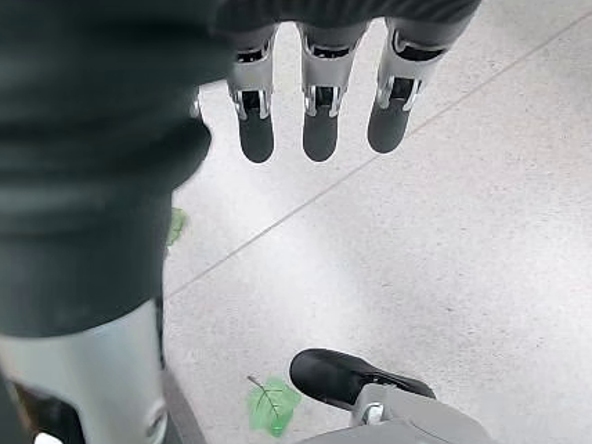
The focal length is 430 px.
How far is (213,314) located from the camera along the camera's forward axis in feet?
2.065

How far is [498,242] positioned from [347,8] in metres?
0.579

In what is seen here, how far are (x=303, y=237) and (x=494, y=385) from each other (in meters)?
0.315

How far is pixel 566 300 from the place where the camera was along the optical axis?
0.582 m

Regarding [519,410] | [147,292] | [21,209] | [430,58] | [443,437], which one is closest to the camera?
[21,209]

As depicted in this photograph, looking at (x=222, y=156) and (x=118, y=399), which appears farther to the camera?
(x=222, y=156)

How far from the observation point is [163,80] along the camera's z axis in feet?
0.229

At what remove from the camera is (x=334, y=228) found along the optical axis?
2.138 ft

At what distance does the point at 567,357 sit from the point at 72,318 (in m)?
0.629

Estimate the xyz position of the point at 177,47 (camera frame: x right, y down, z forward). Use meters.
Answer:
(-0.019, -0.027, 0.070)

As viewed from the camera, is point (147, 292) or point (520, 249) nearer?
point (147, 292)

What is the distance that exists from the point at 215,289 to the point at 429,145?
0.383 metres

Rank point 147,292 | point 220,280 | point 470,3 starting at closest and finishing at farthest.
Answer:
1. point 147,292
2. point 470,3
3. point 220,280

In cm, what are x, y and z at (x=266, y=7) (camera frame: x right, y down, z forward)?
(-0.7, -4.6, 9.8)

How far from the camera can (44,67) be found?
0.058m

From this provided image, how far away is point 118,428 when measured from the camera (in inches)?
4.28

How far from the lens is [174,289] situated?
649 mm

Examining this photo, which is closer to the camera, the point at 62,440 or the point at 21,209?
the point at 21,209

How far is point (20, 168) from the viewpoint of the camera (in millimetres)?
58

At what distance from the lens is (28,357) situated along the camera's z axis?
8.8 centimetres

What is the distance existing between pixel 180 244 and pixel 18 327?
1.985 ft

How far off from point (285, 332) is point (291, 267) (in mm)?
95

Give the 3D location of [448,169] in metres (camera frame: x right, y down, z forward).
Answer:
(0.218, -0.074, 0.660)
